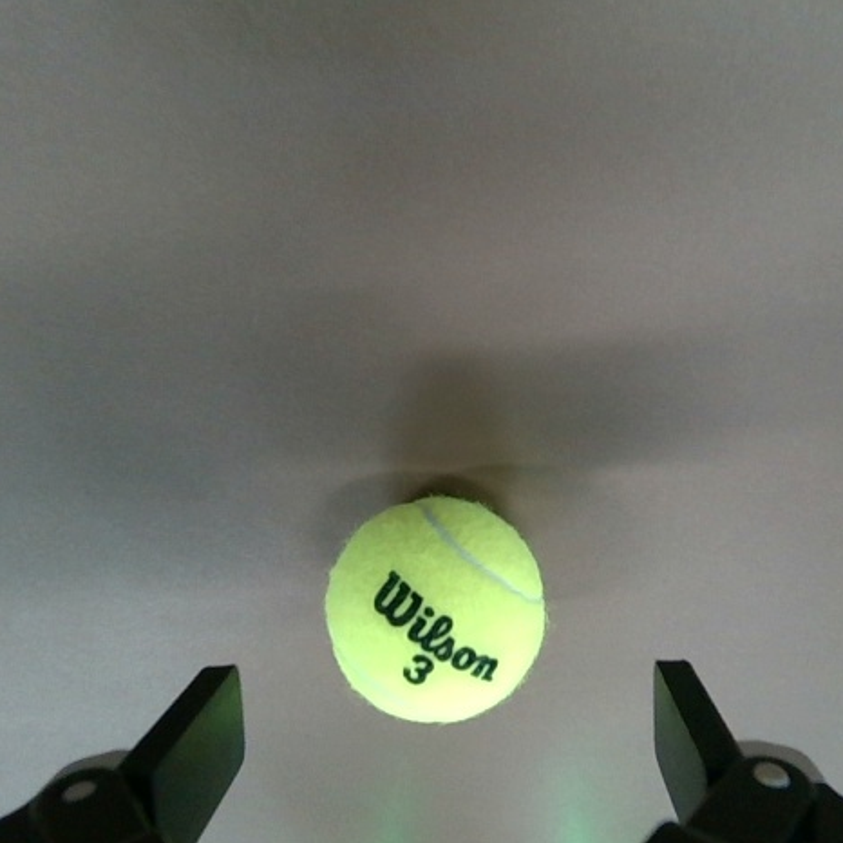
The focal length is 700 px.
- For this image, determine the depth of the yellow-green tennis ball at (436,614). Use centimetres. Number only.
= 19.1
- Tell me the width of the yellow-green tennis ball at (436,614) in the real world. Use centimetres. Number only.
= 6.3
